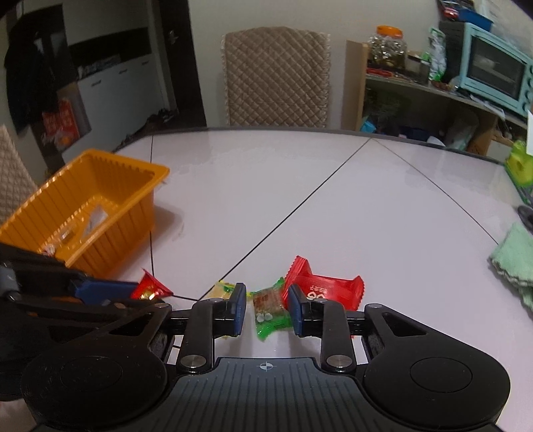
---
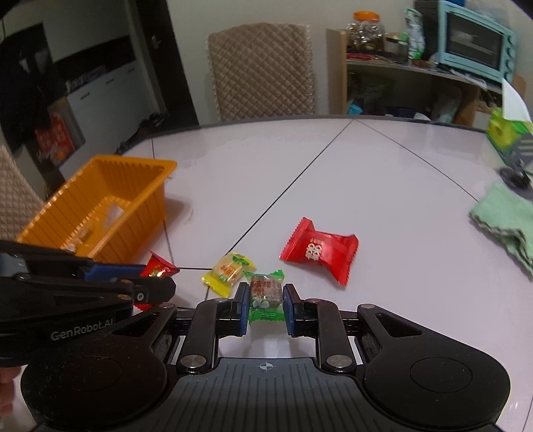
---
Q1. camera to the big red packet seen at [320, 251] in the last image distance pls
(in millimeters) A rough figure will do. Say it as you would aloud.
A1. two hundred ten millimetres

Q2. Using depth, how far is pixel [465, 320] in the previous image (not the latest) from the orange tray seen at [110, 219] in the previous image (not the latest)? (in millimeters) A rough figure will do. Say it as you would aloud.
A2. three hundred twenty-eight millimetres

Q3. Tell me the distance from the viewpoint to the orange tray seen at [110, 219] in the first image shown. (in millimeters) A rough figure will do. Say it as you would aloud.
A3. one hundred eighty-one millimetres

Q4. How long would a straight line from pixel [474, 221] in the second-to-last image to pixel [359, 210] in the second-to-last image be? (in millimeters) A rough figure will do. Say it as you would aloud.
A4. one hundred seventy-four millimetres

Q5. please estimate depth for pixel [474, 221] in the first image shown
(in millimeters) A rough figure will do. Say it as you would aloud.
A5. two hundred forty-five millimetres

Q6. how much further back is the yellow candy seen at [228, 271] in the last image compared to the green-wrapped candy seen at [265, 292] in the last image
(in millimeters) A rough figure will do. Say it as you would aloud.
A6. eighty-seven millimetres

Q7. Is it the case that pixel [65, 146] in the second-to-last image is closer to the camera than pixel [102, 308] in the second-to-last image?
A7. no

